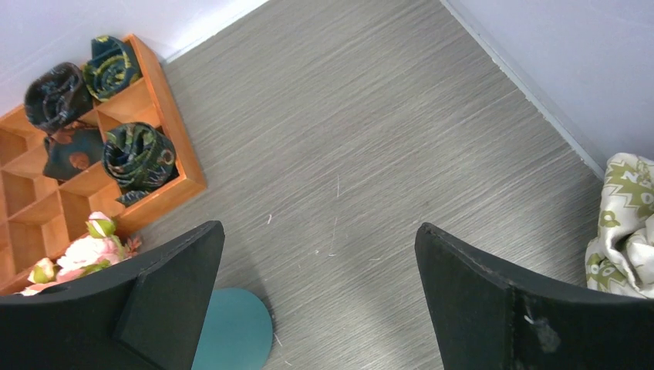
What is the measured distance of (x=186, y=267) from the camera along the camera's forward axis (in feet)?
0.362

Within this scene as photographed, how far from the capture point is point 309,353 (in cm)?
35.4

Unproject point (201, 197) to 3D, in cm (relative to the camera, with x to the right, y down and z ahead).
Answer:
(-15.9, 1.1, 43.5)

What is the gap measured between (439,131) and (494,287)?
333 mm

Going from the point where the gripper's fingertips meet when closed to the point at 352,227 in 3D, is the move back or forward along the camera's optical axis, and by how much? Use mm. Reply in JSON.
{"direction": "forward", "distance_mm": 231}

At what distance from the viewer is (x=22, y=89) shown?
477 mm

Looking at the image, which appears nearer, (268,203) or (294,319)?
(294,319)

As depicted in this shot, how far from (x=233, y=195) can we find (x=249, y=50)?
0.715ft

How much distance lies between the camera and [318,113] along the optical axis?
43.0 centimetres

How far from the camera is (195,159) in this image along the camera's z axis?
44.5 cm

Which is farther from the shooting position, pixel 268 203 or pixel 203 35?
pixel 203 35

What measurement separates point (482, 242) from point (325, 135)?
21.6 centimetres

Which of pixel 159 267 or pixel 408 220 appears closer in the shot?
pixel 159 267

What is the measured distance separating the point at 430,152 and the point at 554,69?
15.0 centimetres

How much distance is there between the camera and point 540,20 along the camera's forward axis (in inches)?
12.96

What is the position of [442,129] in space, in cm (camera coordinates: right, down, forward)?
(13.9, -6.9, 38.7)

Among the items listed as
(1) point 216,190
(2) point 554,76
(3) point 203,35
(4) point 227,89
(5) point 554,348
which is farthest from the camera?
(3) point 203,35

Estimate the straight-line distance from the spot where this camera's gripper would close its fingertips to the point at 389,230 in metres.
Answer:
0.235

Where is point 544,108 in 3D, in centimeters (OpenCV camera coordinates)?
(24.6, -9.0, 36.8)

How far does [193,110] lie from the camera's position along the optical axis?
1.568 feet

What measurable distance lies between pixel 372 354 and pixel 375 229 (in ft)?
0.424

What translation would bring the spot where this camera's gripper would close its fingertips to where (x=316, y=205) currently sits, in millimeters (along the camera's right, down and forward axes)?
(-5, 1, 248)

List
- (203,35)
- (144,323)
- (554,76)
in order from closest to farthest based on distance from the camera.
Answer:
(144,323)
(554,76)
(203,35)

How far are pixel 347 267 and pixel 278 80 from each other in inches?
10.53

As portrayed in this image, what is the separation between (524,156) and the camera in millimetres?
359

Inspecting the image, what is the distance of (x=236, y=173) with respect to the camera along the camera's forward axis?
43.4 cm

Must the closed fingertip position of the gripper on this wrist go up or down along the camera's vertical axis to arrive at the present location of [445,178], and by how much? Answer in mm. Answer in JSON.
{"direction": "up", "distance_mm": 30}
